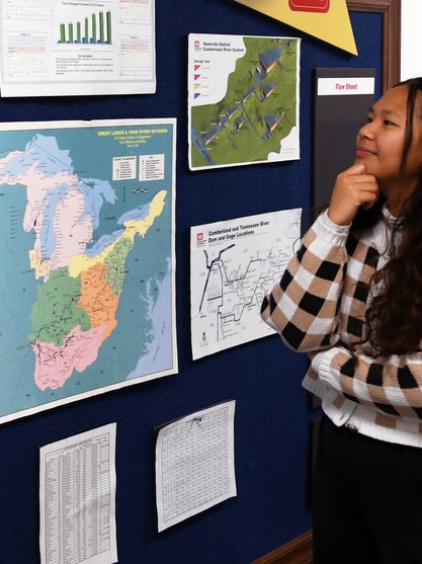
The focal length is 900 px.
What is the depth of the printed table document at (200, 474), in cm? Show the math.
Opposite edges: (234, 401), (158, 532)
Real size ≈ 39.2 cm
Apparent size = √((234 − 158)² + (532 − 401)²) = 151 px
Distance = focal length × real size / apparent size = 900 × 39.2 / 151 = 233.6 cm
